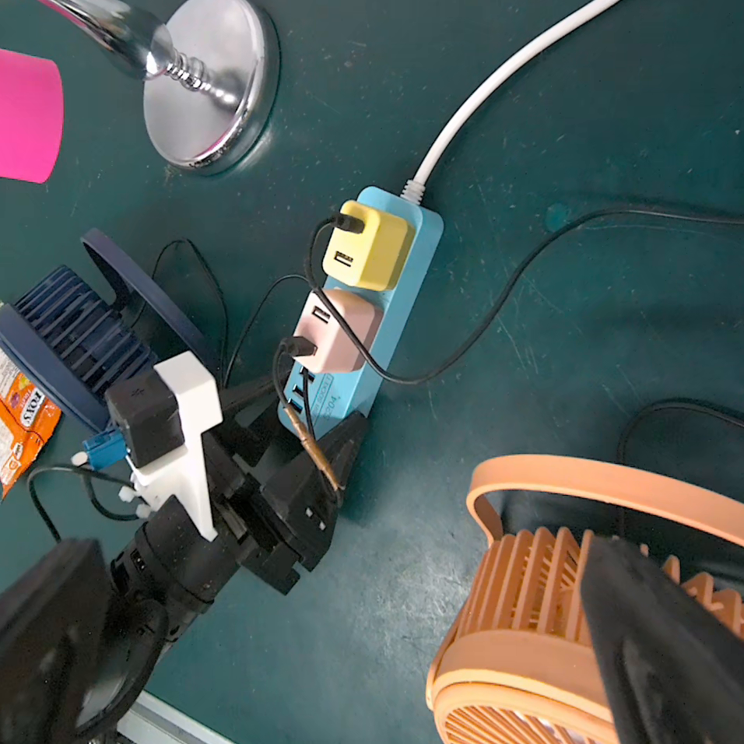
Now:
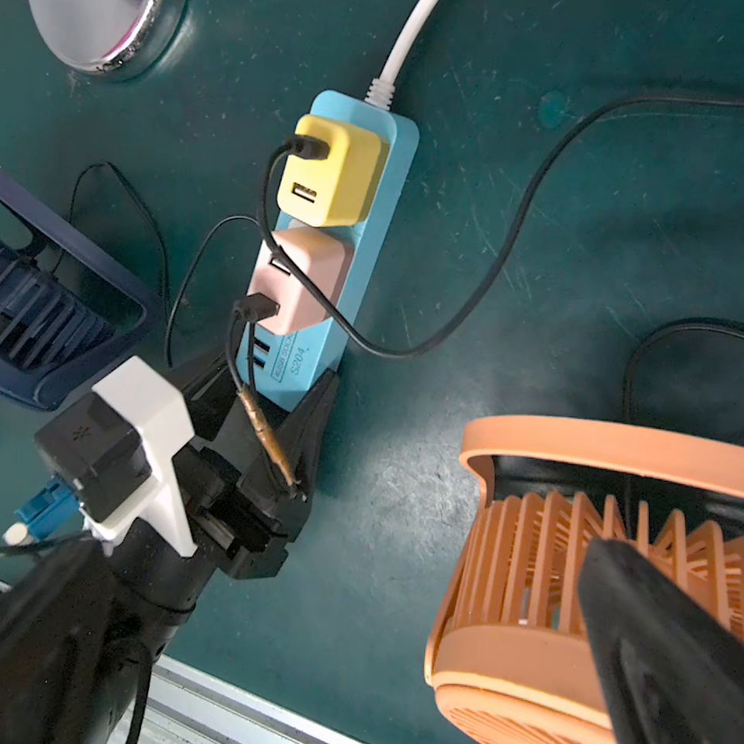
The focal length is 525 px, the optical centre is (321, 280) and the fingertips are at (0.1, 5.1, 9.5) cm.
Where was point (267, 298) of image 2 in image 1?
[308, 341]
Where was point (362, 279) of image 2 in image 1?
[390, 339]
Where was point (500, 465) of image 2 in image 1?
[510, 505]
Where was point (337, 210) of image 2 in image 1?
[369, 274]
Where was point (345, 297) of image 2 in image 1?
[375, 349]
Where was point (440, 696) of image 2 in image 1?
[444, 702]
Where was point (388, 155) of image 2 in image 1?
[414, 237]
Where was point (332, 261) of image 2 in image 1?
[364, 316]
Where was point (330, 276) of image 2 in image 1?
[362, 328]
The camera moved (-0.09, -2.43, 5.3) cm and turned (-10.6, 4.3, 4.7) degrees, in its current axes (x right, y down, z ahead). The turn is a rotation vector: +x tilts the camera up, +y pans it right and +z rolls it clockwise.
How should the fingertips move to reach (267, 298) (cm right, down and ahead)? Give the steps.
Match in image 1: (308, 341)
Lens distortion: small, but non-square pixels can throw off triangulation
Depth by eye ≈ 26.3 cm
Right of the camera = (x - centre x) × depth / focal length = (267 - 321) × 26.3 / 525 = -2.7 cm
Down from the camera = (y - centre y) × depth / focal length = (298 - 280) × 26.3 / 525 = 0.9 cm
Offset = (right, down, depth) - fingertips = (-2.7, 0.9, 26.3) - (0.1, 5.1, 9.5) = (-2.8, -4.2, 16.8) cm
Between the fingers? no
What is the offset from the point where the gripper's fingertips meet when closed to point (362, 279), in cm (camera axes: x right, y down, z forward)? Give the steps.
Match in image 1: (390, 339)
Lens distortion: small, but non-square pixels can throw off triangulation
Depth by eye ≈ 28.8 cm
Right of the camera = (x - centre x) × depth / focal length = (362 - 321) × 28.8 / 525 = 2.2 cm
Down from the camera = (y - centre y) × depth / focal length = (279 - 280) × 28.8 / 525 = -0.1 cm
Offset = (right, down, depth) - fingertips = (2.2, -0.1, 28.8) - (0.1, 5.1, 9.5) = (2.1, -5.2, 19.3) cm
Between the fingers? no
